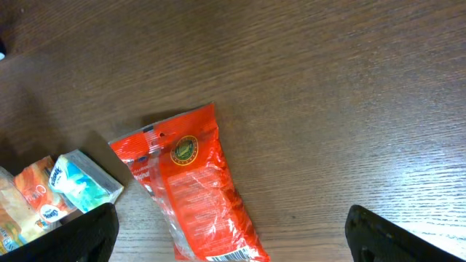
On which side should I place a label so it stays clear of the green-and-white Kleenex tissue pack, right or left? right
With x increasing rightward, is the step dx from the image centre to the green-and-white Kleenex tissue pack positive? no
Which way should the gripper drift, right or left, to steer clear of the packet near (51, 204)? right
